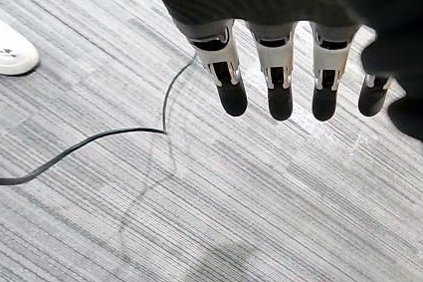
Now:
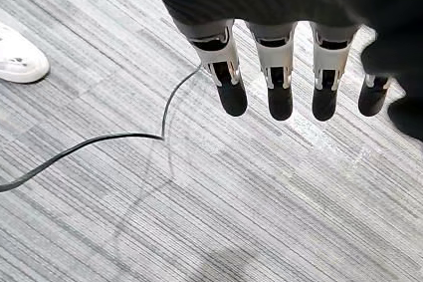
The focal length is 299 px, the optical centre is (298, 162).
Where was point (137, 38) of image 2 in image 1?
[128, 27]
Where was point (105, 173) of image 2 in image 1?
[102, 165]
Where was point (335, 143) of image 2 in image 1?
[332, 131]
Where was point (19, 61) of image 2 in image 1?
[8, 52]
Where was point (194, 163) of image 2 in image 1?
[191, 154]
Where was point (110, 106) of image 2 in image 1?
[104, 97]
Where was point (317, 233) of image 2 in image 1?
[315, 220]
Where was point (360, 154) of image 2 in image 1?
[357, 142]
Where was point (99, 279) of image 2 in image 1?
[99, 270]
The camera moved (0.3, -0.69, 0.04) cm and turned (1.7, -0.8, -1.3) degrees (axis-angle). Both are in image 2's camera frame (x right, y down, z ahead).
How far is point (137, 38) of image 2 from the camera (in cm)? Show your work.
In image 1: (128, 27)
Lens distortion: small
With the camera's turn undone = (128, 27) rotated by (-1.7, 0.8, 1.3) degrees = (139, 35)
Disparity in y = 35 - 38 = -3 px, too small to triangulate
Estimated depth: about 71.0 cm
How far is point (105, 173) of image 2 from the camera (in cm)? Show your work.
In image 1: (102, 165)
Lens distortion: small
With the camera's turn undone = (102, 165) rotated by (-1.7, 0.8, 1.3) degrees = (108, 169)
Disparity in y = 169 - 173 = -4 px, too small to triangulate
Estimated depth: about 56.4 cm
